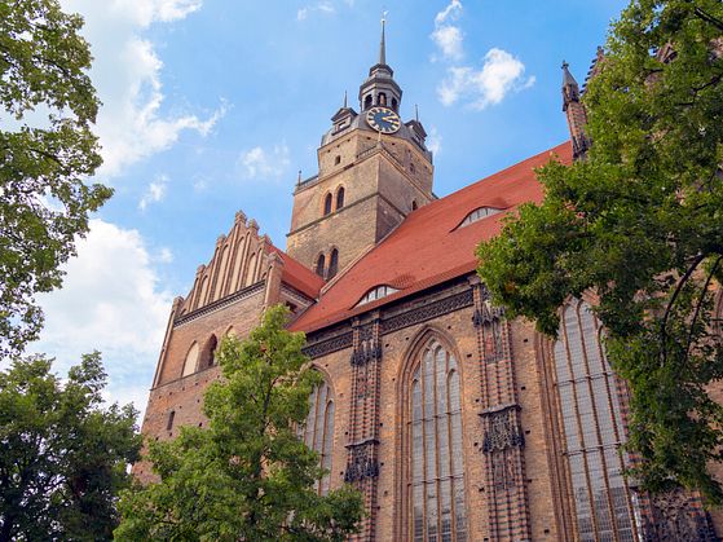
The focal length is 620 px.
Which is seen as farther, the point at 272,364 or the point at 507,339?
the point at 507,339

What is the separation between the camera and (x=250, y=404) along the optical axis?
11.4 m

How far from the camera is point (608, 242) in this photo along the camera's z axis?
7.55m

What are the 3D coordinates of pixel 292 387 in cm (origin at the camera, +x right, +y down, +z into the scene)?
(-131, 225, 1219)

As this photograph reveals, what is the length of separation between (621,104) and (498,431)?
25.9 feet

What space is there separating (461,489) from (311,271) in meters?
13.7

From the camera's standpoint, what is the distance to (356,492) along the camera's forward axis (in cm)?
1170

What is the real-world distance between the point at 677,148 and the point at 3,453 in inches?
630

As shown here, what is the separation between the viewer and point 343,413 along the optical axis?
677 inches

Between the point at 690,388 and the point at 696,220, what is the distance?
2.13 metres

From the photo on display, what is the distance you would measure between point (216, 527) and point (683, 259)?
7780 millimetres

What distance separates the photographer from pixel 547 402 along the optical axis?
44.6ft

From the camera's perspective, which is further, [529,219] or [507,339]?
[507,339]

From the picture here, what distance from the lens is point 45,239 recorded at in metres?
9.14

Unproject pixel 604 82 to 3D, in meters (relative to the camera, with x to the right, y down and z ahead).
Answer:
(3.57, -2.78, 8.92)

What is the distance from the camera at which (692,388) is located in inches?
294

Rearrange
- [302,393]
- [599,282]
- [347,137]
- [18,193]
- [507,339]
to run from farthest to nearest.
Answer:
[347,137] → [507,339] → [302,393] → [18,193] → [599,282]

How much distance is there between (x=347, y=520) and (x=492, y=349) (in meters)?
5.55

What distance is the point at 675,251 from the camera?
721 cm

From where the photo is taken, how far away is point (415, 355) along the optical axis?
16.8 meters

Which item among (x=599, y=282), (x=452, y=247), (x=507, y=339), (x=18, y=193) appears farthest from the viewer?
(x=452, y=247)

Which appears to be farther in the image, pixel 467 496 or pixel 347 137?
pixel 347 137

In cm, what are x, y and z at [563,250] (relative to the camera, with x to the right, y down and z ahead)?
(274, -28, 828)
